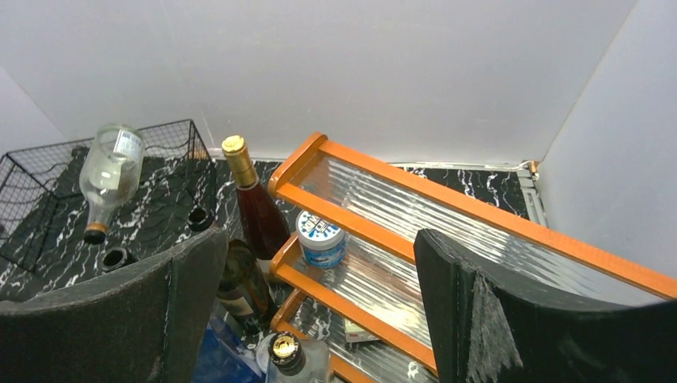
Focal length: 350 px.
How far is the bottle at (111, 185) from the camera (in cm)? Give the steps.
Actual size ≈ 9.8 cm
Edge pixels: (80, 173), (133, 194)
Apparent size = √((133 - 80)² + (194 - 173)²) = 57 px
Depth = focal length × actual size / apparent size = 350 × 9.8 / 57 = 60.2 cm
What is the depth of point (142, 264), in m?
0.097
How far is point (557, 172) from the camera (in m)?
0.723
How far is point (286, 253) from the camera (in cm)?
48.2
